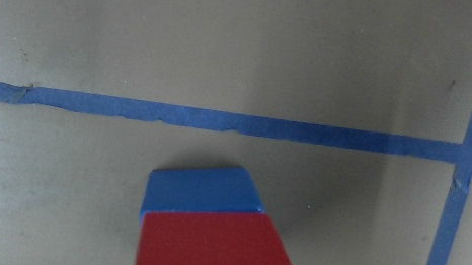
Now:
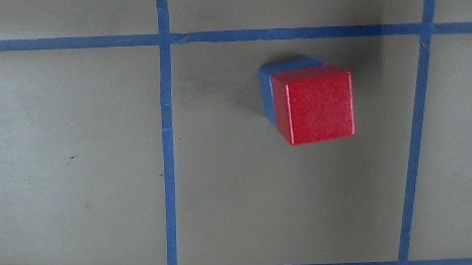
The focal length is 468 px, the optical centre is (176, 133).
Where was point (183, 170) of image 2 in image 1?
out of view
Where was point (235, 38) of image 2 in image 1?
[113, 112]
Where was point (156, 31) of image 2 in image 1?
out of view
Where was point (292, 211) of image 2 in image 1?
out of view
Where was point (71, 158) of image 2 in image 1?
out of view
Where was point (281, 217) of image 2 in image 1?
out of view
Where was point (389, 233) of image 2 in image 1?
out of view
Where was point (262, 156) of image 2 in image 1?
out of view
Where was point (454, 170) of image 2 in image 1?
out of view
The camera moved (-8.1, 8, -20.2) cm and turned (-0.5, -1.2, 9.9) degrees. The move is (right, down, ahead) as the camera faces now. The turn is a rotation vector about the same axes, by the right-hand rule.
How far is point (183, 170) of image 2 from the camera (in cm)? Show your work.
In image 1: out of view, so can't triangulate
Estimated depth: about 46.0 cm
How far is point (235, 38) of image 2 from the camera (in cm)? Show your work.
In image 1: (113, 112)
Lens distortion: small
With the camera's turn undone = (113, 112) rotated by (0.5, 1.2, -9.9) degrees = (120, 118)
Disparity in x = 120 - 235 = -115 px
Pixels from centre = 120 - 176 = -56 px
Depth = (focal length * move right - pixels from centre * move ahead) / disparity = (468 * (-8.1) - (-56) * (-20.2)) / (-115) = (-3790.8 - 1131.2) / (-115) = -4922 / (-115) = 42.8 cm
